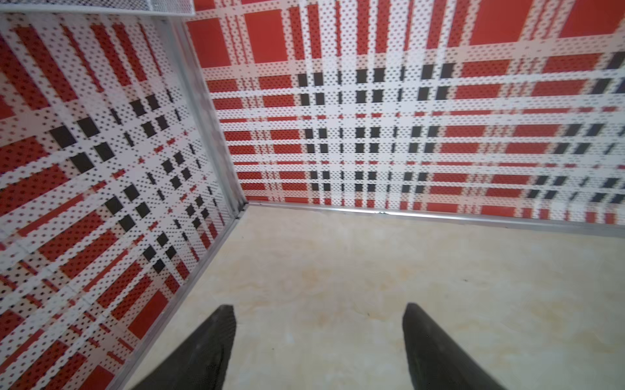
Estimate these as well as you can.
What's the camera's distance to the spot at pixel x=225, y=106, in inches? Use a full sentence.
The distance between the lens and the spot at pixel x=225, y=106 is 18.8 inches.
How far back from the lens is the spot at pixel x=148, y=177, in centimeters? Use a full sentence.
Relative to the camera, the spot at pixel x=148, y=177 sits at a depth of 38.1 centimeters.
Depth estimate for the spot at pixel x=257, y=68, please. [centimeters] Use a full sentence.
In camera coordinates, the spot at pixel x=257, y=68 has a depth of 42.2 centimeters.
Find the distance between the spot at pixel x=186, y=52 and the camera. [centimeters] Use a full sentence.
In this image, the depth of the spot at pixel x=186, y=52 is roughly 41.4 centimeters.
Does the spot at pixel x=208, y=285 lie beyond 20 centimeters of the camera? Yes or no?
Yes
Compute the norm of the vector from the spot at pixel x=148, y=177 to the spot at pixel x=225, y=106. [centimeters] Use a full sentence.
A straight line from the spot at pixel x=148, y=177 to the spot at pixel x=225, y=106 would be 20.2 centimeters long.
